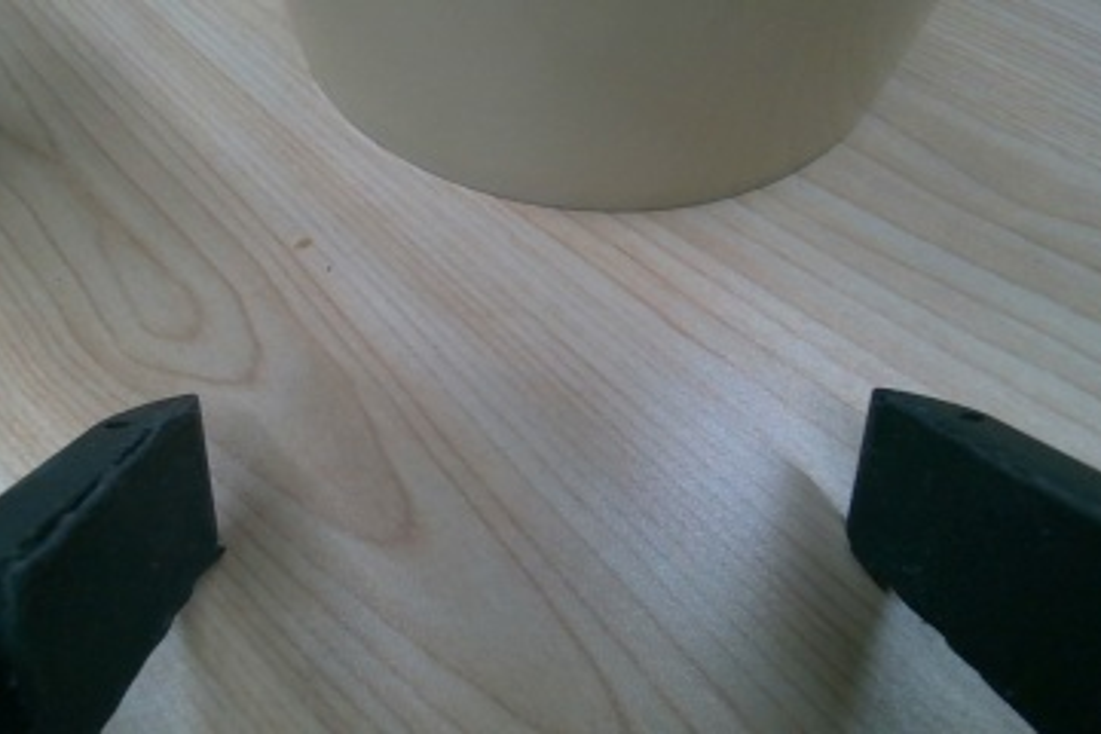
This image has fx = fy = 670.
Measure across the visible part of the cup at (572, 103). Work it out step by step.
True size: about 10.1 cm
Opposite edges: (337, 103), (867, 103)
Apparent size = 867 - 337 = 530 px
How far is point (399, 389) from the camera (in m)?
0.11
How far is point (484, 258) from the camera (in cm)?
11.8
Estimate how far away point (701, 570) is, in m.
0.09
